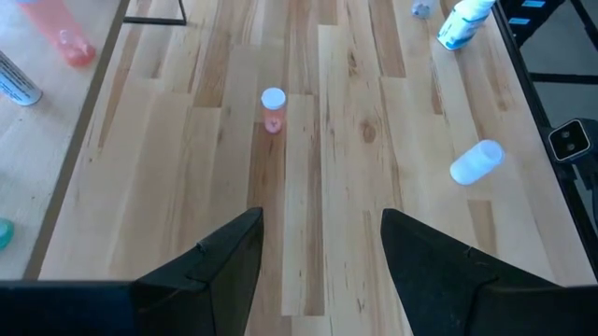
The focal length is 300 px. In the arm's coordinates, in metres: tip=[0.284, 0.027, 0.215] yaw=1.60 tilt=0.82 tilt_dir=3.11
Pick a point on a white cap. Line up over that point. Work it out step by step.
White cap: at (271, 105)
Spot straight below the gripper: (297, 289)
Offset right in the picture ~ -0.032 m
Offset up in the picture ~ 0.186 m
Picture right, in the arm's axes = (cos(yaw), sin(yaw)) = (cos(1.60), sin(1.60)) = (-0.029, 1.000)
Picture up, in the arm's axes = (-sin(yaw), cos(yaw)) = (-1.000, -0.029)
Move = offset right * picture right + offset up * picture up = -0.032 * (-0.029, 1.000) + 0.186 * (-1.000, -0.029) = (-0.185, -0.037) m
Target = tip + move = (0.284, 0.027) + (-0.185, -0.037) = (0.099, -0.010) m
Length of the move = sqrt((-0.185)**2 + (-0.037)**2) = 0.189 m
Lined up to begin with (within 0.02 m)? 0.189 >= 0.02, so no
